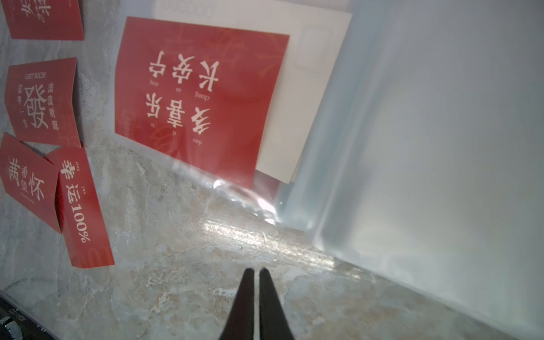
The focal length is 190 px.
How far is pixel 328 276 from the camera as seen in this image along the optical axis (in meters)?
0.147

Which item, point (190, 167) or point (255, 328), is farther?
point (255, 328)

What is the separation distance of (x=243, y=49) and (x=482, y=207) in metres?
0.158

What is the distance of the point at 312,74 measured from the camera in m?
0.112

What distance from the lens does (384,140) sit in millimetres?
105

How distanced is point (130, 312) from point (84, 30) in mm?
301

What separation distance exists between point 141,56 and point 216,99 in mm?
80

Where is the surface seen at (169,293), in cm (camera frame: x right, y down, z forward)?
(-9.8, 12.4, 20.5)

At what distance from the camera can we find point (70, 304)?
0.904ft

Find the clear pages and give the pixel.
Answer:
(412, 132)

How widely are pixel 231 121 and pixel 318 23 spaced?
75mm

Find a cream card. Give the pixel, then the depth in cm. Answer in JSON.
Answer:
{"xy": [309, 87], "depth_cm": 11.4}

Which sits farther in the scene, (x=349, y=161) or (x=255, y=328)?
(x=255, y=328)

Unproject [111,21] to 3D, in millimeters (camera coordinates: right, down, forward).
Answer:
(-144, -136, 186)

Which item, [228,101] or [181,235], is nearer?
[228,101]

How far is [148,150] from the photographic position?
0.542ft

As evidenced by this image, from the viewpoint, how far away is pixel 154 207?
0.198 m

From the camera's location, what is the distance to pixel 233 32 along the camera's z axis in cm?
12.6

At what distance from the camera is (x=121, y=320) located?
239mm
